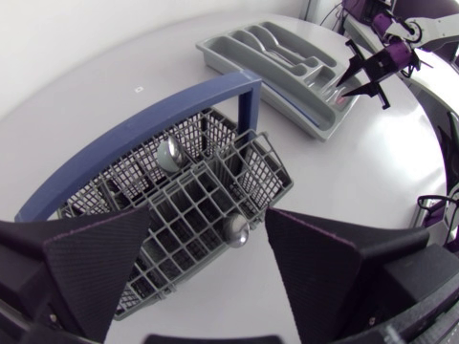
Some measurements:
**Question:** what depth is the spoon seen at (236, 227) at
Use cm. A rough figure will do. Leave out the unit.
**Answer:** 16

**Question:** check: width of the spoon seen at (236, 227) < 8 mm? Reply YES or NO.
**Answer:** NO

